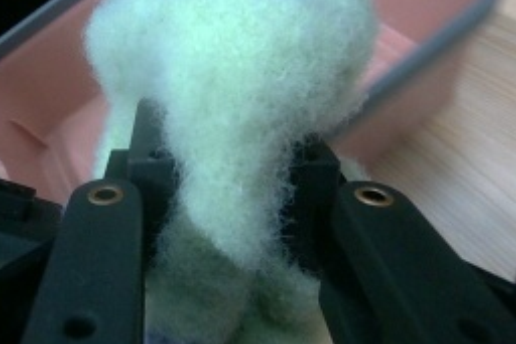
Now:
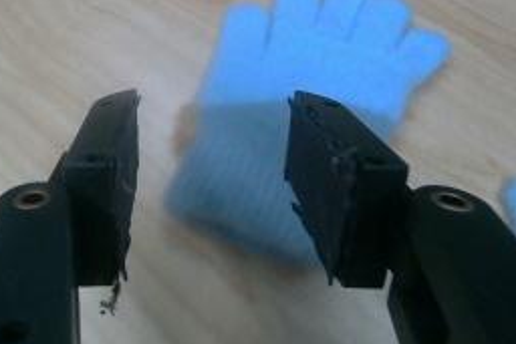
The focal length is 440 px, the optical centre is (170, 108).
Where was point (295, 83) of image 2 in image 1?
out of view
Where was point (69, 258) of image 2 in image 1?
on the gripper
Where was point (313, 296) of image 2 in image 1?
out of view
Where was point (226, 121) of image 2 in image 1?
out of view
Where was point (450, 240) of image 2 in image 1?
on the gripper
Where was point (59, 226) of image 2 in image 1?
on the gripper
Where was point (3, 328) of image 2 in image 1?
on the gripper
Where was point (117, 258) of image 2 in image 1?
on the gripper
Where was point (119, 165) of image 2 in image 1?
on the gripper
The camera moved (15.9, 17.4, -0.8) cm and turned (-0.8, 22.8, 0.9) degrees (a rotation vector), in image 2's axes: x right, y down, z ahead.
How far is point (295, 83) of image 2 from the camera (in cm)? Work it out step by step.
Match in image 1: out of view, so can't triangulate
Depth ≈ 16.7 cm
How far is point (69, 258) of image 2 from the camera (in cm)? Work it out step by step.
Match in image 1: it moves with the camera, so can't triangulate
Depth ≈ 5.9 cm
